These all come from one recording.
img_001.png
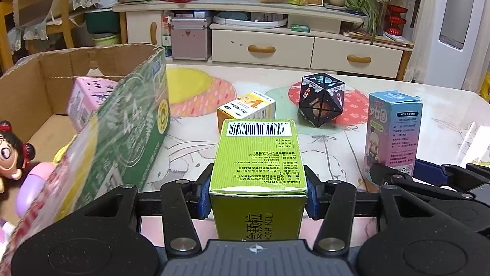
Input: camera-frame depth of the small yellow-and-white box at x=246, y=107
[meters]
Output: About 0.267 metres.
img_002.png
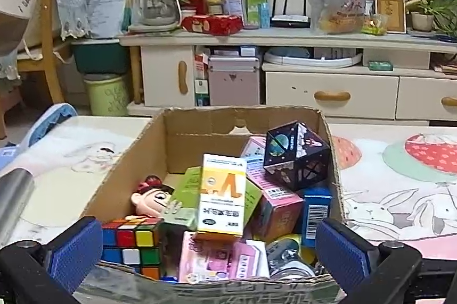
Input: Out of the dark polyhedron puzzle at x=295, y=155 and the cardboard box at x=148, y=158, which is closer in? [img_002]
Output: That would be the dark polyhedron puzzle.
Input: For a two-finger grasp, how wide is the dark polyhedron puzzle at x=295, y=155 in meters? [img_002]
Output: Approximately 0.064 metres.
